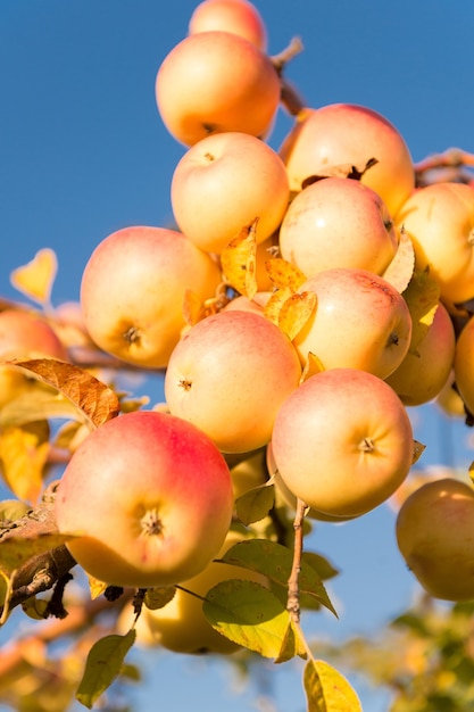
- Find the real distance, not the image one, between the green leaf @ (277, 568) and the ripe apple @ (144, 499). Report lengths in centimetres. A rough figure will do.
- 10 centimeters.
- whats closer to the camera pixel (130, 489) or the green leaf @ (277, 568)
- Pixel (130, 489).
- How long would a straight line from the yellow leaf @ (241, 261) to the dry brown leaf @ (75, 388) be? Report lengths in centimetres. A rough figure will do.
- 10 centimeters.
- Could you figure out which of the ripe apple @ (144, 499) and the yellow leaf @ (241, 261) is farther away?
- The yellow leaf.
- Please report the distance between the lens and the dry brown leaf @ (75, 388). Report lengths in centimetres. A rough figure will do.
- 52 centimeters.
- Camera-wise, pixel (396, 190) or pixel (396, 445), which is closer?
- Pixel (396, 445).
